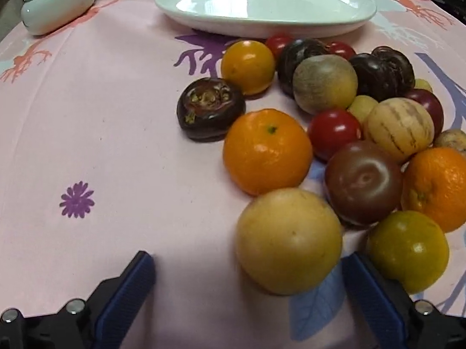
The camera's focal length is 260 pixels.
The pale yellow round fruit at 288,234 — how wide is it in reality?
A: 0.029 meters B: 0.043 meters

B

